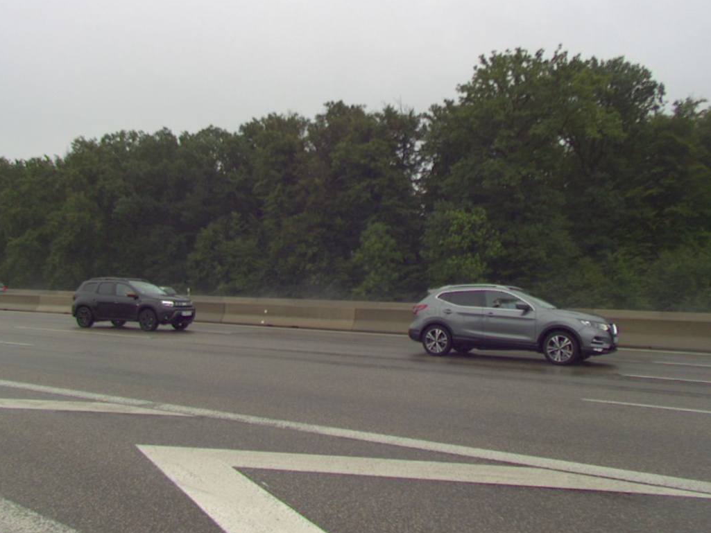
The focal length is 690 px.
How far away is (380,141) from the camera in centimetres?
7606

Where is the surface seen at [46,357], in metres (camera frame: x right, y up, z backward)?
(-6.04, -1.73, -13.18)

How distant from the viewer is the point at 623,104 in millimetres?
80255

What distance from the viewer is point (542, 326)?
14.3 m

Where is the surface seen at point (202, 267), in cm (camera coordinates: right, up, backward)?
(-1748, -10, -7802)

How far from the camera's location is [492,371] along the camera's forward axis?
1242 centimetres

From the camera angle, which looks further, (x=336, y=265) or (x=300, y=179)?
(x=300, y=179)

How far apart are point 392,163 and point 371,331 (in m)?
50.6

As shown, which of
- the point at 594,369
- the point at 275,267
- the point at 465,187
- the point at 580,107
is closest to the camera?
the point at 594,369

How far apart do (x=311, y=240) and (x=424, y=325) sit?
56.2 meters

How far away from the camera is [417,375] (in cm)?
1168

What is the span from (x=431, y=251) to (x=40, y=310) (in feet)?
154

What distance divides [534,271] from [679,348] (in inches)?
1792

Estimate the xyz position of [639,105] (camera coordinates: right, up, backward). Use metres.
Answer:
(32.28, 17.91, -80.98)

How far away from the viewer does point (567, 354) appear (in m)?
14.3

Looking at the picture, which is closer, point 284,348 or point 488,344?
point 488,344

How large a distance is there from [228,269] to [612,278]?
131 feet

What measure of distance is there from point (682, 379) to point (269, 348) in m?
8.65

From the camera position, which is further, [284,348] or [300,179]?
[300,179]

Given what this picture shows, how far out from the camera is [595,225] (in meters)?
80.6

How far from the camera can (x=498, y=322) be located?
14.7 m

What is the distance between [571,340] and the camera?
14.3 meters

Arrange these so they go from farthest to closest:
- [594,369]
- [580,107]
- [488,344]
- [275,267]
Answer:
[275,267], [580,107], [488,344], [594,369]
